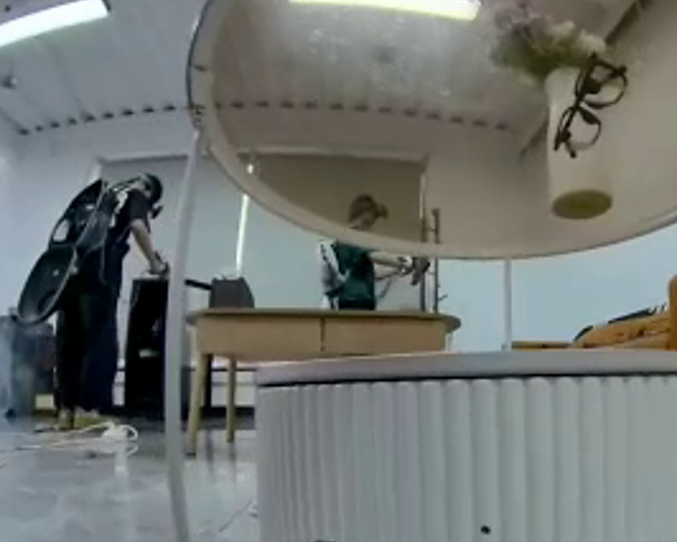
> Where in the image do you see the white ribbed round drum, and how far from the camera (in mm)? If it isn't there, say 'skip'.
(497, 482), 137 millimeters
> Let me know how far beyond the spot at pixel (607, 222) the spot at pixel (125, 314) sits along the viewing direction.
3470 millimeters
> So which is further, the spot at pixel (316, 120) or the spot at pixel (212, 82)?
The spot at pixel (316, 120)
